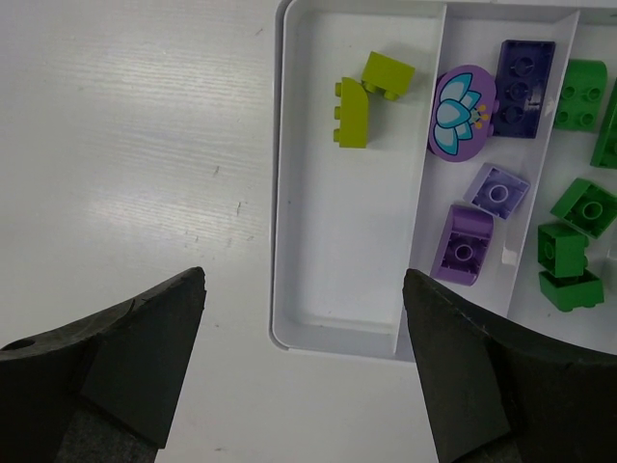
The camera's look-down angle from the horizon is 71 deg.
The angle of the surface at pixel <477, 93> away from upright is 90 deg.
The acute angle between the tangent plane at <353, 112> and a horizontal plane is 1 deg.
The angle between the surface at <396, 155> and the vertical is 88 deg.
